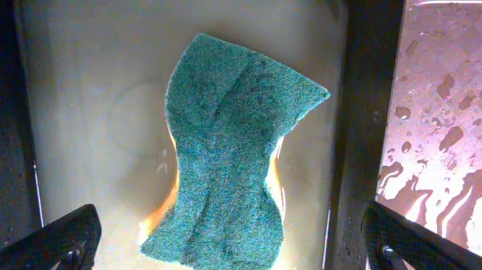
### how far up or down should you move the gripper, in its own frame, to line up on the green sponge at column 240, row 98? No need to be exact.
up by 3 centimetres

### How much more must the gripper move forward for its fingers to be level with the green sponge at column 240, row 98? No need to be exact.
5 centimetres

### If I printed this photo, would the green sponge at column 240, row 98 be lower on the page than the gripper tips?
no

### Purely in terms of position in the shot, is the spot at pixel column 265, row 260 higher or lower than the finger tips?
lower

